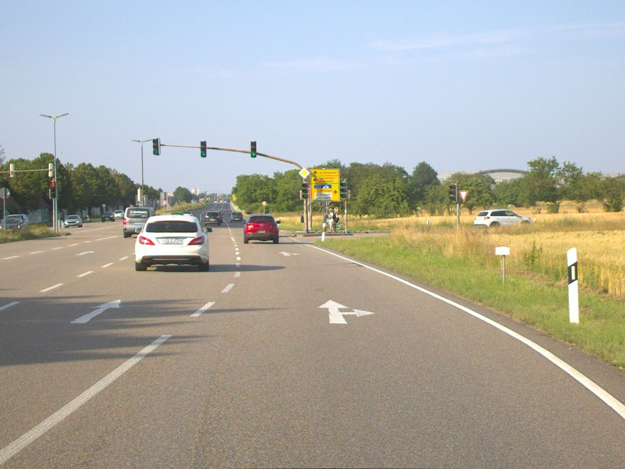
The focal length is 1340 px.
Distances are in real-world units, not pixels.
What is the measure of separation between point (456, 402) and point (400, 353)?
379 cm

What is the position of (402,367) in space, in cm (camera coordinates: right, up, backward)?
(90, -131, -1323)

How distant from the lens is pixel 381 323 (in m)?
18.3

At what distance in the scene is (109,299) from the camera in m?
22.9

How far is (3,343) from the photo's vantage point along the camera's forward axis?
601 inches

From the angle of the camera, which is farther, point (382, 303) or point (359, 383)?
point (382, 303)

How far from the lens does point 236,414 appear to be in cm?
1007

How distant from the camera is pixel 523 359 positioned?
46.2 feet

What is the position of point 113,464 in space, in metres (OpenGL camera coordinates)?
(-1.19, -1.36, -8.01)

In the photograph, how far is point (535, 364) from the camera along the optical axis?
13.6 meters

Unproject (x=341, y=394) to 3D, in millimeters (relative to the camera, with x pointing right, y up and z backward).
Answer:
(239, -1330, -11182)

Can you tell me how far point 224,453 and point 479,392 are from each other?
3.44 meters

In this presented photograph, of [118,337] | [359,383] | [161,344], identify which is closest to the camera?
[359,383]

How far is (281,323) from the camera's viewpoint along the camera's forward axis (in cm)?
1842

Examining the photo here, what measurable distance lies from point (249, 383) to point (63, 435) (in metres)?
2.82

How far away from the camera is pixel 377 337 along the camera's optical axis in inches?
645

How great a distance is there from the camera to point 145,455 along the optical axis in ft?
27.8

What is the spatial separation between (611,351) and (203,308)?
8236 mm

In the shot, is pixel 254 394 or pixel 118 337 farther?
pixel 118 337

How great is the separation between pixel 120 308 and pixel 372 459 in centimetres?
1282

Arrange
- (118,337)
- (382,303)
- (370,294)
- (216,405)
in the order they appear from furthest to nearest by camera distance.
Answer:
(370,294)
(382,303)
(118,337)
(216,405)

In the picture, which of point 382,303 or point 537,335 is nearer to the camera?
point 537,335

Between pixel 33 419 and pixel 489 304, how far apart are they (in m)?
13.4
